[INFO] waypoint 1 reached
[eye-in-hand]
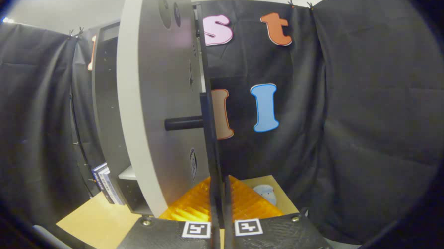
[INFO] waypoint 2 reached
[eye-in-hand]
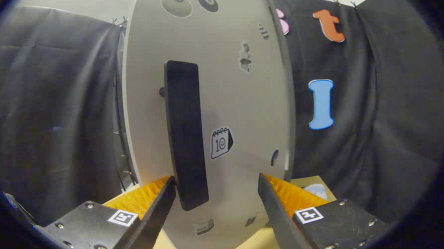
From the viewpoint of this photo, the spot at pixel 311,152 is 87.1 cm away.
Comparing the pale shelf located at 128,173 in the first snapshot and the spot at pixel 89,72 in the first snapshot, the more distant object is the spot at pixel 89,72 in the first snapshot.
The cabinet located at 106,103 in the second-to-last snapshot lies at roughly 45.8 cm from the camera.
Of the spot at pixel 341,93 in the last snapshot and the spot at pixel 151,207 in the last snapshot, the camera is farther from the spot at pixel 341,93 in the last snapshot.
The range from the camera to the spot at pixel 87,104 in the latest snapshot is 74.4 cm.
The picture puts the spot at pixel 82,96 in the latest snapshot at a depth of 70.4 cm.
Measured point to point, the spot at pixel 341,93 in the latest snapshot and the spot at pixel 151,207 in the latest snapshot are 103.1 cm apart.
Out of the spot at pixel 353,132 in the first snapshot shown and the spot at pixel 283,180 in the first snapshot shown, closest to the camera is the spot at pixel 353,132 in the first snapshot shown.
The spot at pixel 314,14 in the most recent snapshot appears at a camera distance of 65.0 cm.
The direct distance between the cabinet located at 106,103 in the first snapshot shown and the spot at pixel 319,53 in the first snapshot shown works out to 123.2 cm.
